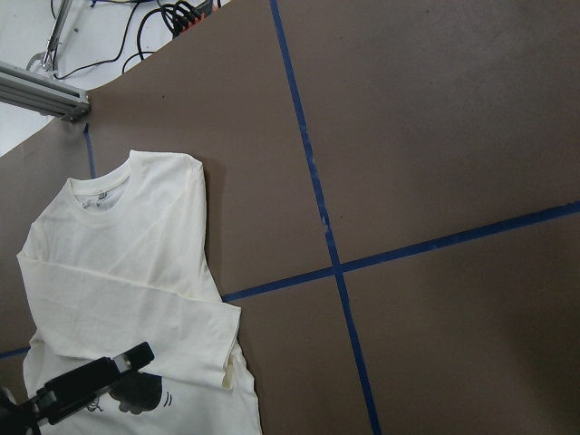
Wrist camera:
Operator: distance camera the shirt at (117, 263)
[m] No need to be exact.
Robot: 0.67 m
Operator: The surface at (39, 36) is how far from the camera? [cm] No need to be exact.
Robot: 102 cm
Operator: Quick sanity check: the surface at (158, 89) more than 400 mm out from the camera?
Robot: Yes
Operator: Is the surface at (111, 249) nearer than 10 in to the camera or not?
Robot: No
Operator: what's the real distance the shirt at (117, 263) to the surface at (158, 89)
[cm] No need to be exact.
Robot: 28 cm
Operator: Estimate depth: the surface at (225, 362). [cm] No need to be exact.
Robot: 54 cm
